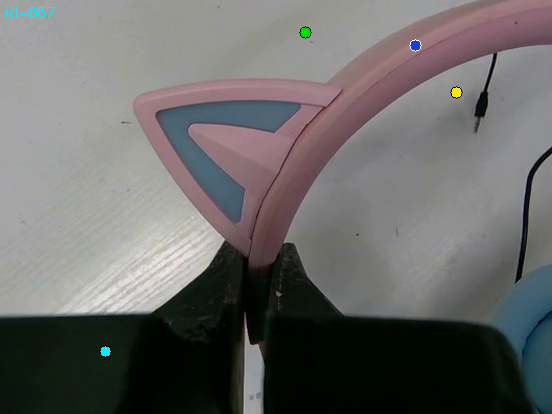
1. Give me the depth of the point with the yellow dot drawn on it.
33.6 cm.
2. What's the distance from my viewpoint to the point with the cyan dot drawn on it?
3.3 cm.
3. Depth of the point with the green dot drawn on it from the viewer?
32.9 cm.
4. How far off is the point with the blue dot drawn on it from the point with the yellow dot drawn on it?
27.2 cm.
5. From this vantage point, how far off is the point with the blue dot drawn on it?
9.7 cm.
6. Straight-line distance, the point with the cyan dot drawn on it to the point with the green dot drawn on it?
33.5 cm.
